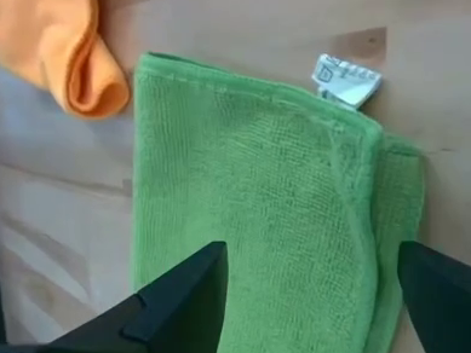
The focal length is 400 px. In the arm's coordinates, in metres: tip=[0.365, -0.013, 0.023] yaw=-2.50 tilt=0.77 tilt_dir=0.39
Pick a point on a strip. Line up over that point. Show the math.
Strip: at (263, 216)
Spot straight below the gripper: (363, 243)
Offset right in the image ≈ -0.046 m
Offset up in the image ≈ 0.001 m
Image right, in the arm's axes = (cos(yaw), sin(yaw)) = (cos(-2.50), sin(-2.50)) = (-0.801, -0.598)
Image up, in the arm's axes = (-sin(yaw), cos(yaw)) = (0.598, -0.801)
Move = offset right · image right + offset up · image up = -0.046 · (-0.801, -0.598) + 0.001 · (0.598, -0.801) = (0.037, 0.027) m
Target = tip + move = (0.365, -0.013) + (0.037, 0.027) = (0.402, 0.014) m
Distance to move = √(0.037² + 0.027²) = 0.046 m
Lined up before moving (within 0.02 m)? 0.046 ≥ 0.02, so no
